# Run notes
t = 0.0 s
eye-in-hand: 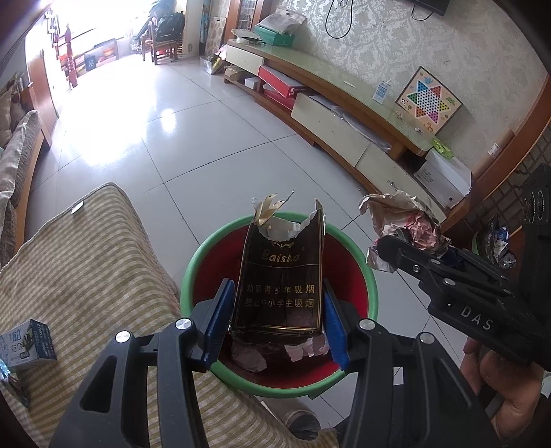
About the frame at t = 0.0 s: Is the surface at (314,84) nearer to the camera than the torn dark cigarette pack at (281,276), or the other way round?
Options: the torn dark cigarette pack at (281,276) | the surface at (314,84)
the torn dark cigarette pack at (281,276)

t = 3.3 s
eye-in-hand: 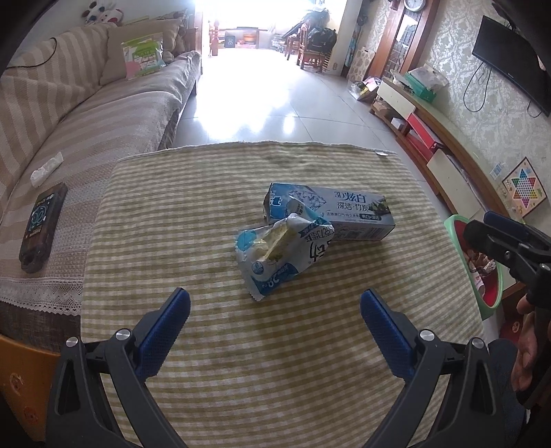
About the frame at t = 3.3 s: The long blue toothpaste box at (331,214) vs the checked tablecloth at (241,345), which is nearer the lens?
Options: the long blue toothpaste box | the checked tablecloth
the checked tablecloth

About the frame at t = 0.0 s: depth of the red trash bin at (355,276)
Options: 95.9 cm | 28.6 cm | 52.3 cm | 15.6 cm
28.6 cm

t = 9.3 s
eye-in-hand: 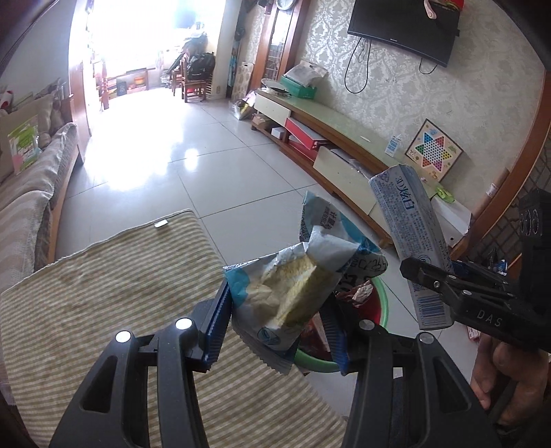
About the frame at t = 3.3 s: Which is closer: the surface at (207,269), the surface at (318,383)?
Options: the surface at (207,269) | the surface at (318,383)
the surface at (318,383)

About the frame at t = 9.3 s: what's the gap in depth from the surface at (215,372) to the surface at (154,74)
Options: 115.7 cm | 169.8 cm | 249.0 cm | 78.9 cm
249.0 cm

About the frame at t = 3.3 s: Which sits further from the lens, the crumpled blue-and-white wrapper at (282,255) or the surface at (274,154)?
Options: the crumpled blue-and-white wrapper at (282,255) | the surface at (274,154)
the surface at (274,154)

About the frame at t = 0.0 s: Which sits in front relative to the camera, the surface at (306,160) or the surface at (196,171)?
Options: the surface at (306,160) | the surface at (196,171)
the surface at (196,171)

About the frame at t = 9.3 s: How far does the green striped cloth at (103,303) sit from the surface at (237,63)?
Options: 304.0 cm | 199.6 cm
304.0 cm

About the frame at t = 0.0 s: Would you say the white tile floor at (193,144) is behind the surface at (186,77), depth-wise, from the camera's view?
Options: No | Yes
No

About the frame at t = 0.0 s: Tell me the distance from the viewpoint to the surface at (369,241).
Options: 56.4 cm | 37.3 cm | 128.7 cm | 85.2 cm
85.2 cm

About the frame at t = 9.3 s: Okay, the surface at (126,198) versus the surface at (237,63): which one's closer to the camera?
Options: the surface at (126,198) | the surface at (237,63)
the surface at (126,198)

